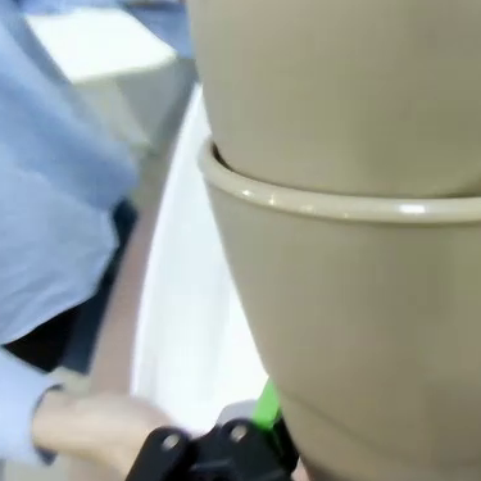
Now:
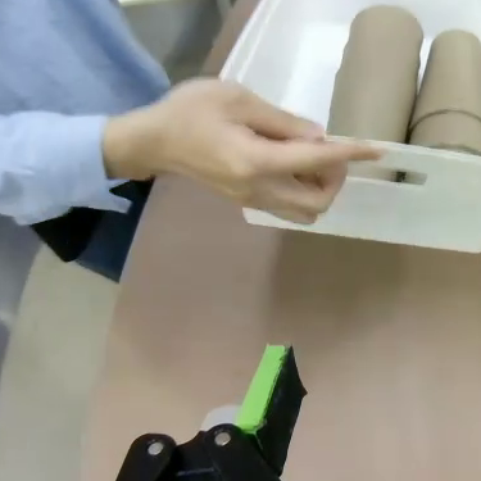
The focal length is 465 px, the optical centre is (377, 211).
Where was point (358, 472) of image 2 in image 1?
out of view
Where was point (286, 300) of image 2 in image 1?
hidden
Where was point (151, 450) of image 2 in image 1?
on the gripper
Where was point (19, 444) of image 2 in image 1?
out of view
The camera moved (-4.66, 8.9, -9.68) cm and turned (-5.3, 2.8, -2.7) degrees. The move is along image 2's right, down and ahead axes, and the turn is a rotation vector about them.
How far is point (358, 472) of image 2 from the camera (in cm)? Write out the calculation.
Match in image 1: out of view, so can't triangulate
Depth by eye ≈ 42.8 cm
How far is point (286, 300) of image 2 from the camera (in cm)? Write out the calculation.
Match in image 1: hidden, so can't triangulate
Depth by eye ≈ 53.6 cm
